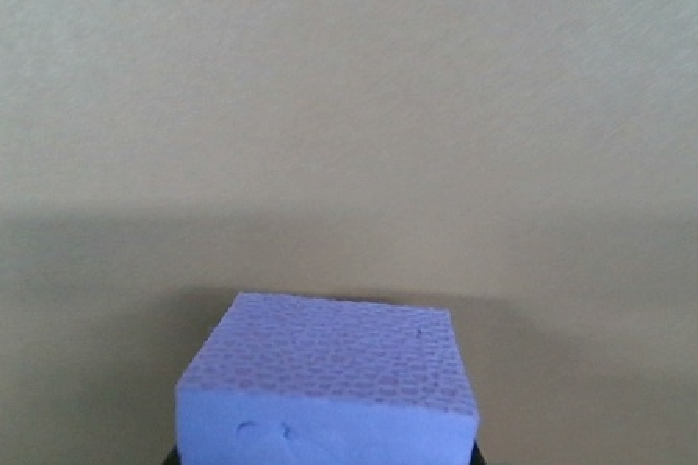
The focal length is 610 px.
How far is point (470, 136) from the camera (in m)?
0.208
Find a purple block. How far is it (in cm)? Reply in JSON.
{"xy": [327, 417], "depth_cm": 11.6}
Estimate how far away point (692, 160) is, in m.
0.204
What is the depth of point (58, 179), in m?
0.220
